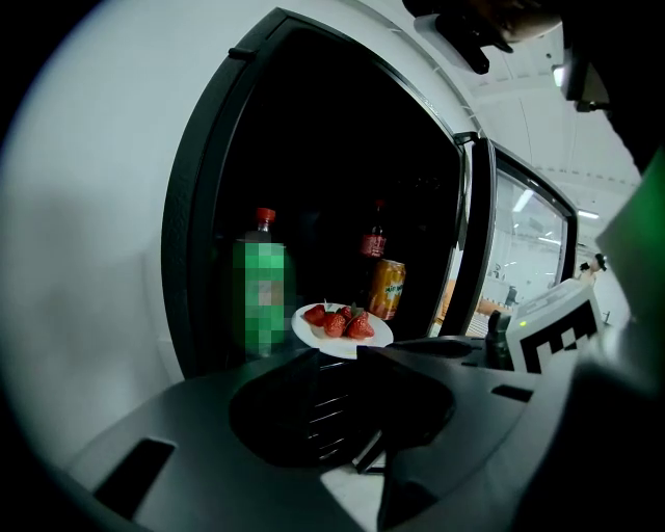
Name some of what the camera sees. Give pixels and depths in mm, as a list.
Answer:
- open fridge (192,230): 77 mm

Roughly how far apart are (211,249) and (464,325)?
13.93 inches

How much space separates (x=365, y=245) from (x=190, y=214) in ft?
0.98

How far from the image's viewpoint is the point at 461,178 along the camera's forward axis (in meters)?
0.22

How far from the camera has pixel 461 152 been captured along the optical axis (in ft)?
0.70

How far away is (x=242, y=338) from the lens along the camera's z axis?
5.56 inches

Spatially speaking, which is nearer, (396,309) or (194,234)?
(194,234)

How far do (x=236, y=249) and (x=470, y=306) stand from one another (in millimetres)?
339

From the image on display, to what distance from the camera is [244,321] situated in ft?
0.46

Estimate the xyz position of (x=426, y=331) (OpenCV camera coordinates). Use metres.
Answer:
(0.184, 0.129, 0.271)

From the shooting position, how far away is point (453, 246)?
0.805 ft

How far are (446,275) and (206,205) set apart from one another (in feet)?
1.11

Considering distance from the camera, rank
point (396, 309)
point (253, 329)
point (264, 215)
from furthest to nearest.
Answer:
point (396, 309) > point (264, 215) > point (253, 329)

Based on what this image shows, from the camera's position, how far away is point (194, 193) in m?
0.07

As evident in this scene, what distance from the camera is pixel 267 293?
14.4cm

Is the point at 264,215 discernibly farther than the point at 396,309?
No

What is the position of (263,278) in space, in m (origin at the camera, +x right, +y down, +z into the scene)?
(-0.066, 0.012, 0.140)

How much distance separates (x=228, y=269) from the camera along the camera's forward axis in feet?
0.43
